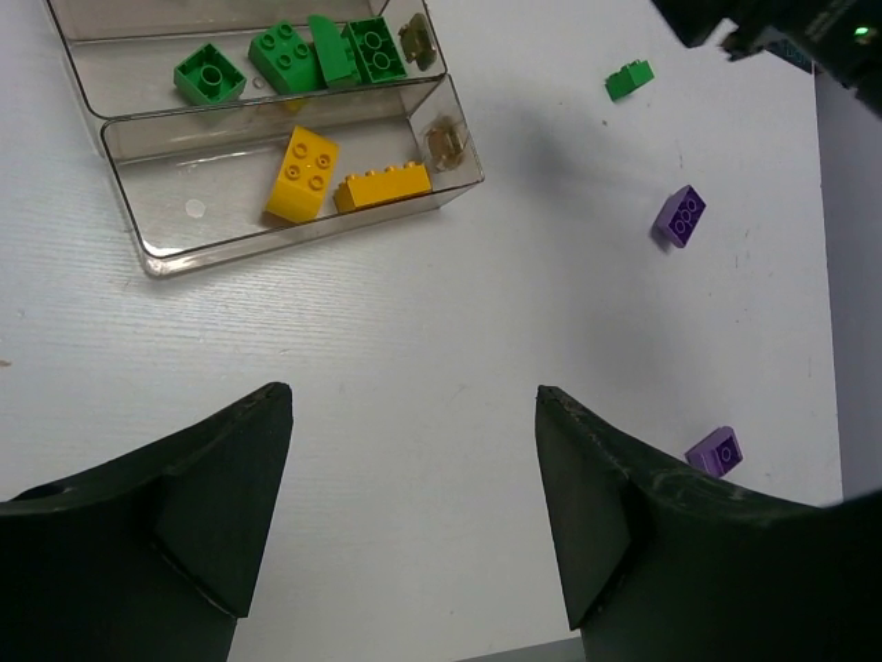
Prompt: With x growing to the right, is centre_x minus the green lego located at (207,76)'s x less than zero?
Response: no

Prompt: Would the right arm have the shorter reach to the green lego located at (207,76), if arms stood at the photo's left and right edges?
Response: no

